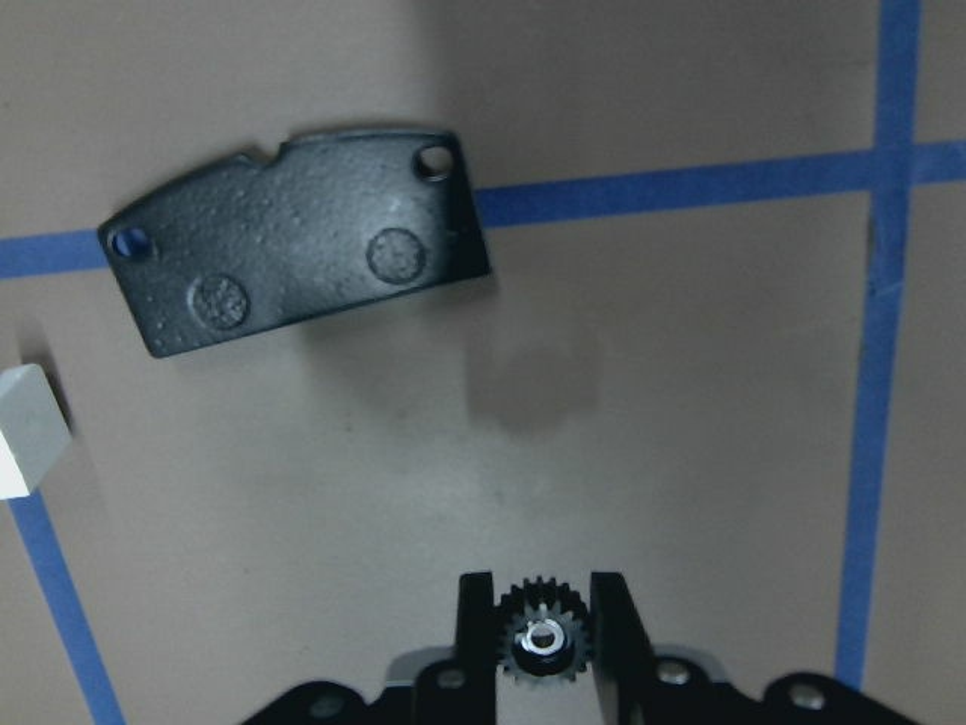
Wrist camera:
TCP delta to the bearing gear ... Right 0.001 metres, down 0.002 metres, back 0.006 metres
